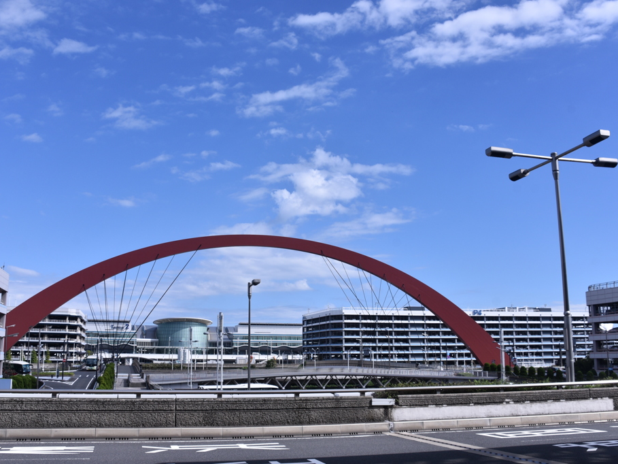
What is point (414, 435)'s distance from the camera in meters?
14.8

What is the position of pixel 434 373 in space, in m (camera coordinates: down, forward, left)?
(17.55, 71.47, -15.61)

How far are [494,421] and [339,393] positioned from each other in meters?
4.50

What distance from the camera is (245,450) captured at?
40.9 ft

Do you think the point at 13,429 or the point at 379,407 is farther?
the point at 379,407

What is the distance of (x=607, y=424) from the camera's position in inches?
664

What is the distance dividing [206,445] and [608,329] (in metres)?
67.7

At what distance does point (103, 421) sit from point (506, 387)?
457 inches

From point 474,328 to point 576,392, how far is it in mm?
41458

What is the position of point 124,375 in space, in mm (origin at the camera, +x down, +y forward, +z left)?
(18891, 74488, 24199)

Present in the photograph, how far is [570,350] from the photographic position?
17353 millimetres

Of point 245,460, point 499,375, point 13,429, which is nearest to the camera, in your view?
point 245,460

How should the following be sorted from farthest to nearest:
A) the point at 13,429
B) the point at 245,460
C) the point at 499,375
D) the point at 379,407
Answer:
the point at 499,375 > the point at 379,407 > the point at 13,429 > the point at 245,460

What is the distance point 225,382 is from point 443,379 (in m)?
26.9

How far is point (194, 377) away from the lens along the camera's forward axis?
6476cm

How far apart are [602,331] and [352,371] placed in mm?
36655

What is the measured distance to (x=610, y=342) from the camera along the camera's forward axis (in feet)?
260

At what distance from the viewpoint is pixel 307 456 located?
11721mm

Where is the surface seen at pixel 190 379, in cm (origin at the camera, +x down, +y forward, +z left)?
(1486, 5713, 1189)

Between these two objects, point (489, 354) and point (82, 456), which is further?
point (489, 354)

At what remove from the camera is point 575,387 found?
1867 cm

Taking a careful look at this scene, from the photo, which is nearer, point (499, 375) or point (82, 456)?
point (82, 456)

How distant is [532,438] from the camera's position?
46.6 feet
